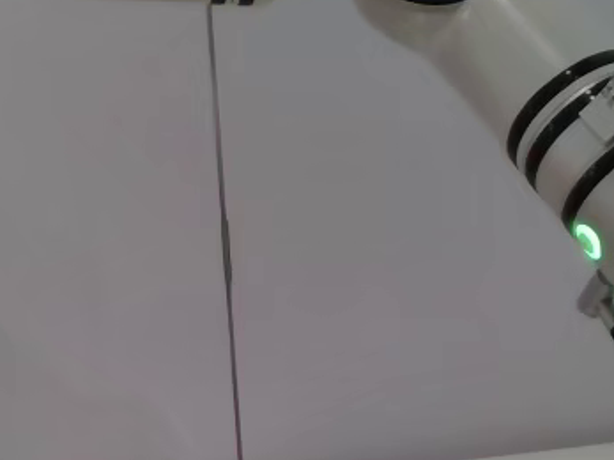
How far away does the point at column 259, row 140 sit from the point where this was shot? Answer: around 27.4 inches
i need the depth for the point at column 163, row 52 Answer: around 26.9 inches
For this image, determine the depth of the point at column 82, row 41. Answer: around 26.7 inches
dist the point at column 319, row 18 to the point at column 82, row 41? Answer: around 6.0 inches
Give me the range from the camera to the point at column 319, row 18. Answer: around 27.2 inches
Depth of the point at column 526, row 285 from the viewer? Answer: around 29.1 inches
